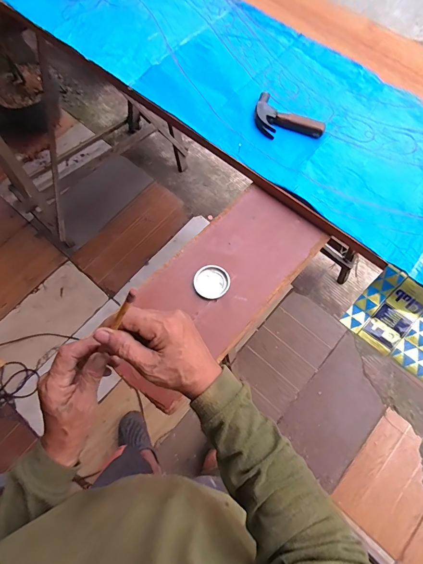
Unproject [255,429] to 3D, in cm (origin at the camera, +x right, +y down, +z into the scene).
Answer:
(4.8, 15.9, 34.8)

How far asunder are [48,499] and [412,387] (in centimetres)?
145.6

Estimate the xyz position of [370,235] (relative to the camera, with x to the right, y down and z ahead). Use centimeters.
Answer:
(30.4, -8.8, 61.4)

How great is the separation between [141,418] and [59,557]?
3.368 ft

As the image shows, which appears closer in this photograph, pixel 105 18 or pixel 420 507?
pixel 105 18

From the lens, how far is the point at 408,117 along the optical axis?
0.71 metres

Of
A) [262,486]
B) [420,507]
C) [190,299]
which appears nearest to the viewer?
[262,486]

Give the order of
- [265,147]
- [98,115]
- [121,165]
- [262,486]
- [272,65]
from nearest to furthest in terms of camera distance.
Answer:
[262,486] → [265,147] → [272,65] → [121,165] → [98,115]

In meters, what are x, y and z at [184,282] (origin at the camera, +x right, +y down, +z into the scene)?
(-0.049, 0.000, 0.594)

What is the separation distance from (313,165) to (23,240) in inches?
57.37

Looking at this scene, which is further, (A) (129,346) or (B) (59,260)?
(B) (59,260)

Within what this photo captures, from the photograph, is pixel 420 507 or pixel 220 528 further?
pixel 420 507

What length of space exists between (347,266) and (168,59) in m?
1.07

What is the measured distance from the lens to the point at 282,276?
604 mm

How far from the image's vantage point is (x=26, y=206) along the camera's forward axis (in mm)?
1452

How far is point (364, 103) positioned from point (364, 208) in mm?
275

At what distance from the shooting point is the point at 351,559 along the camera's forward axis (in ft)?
0.94

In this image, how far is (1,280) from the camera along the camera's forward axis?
150.1 centimetres

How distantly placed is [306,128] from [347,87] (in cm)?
17.4

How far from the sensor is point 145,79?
29.02 inches

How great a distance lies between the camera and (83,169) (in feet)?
5.11

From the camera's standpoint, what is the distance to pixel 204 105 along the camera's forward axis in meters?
0.72

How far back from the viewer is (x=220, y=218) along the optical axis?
64.4cm
